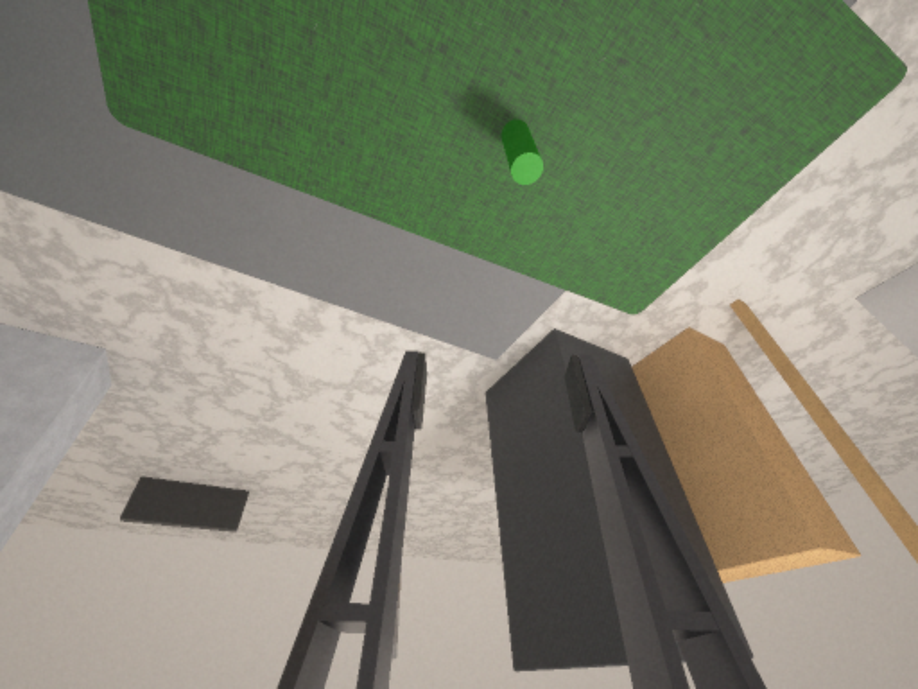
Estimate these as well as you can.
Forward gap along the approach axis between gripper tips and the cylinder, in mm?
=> 248 mm
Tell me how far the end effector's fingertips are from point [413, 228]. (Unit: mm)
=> 354 mm
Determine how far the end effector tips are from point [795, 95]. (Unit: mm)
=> 439 mm
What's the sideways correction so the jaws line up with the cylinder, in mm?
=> 35 mm right
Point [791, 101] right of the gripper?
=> yep
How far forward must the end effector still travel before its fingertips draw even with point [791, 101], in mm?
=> 333 mm
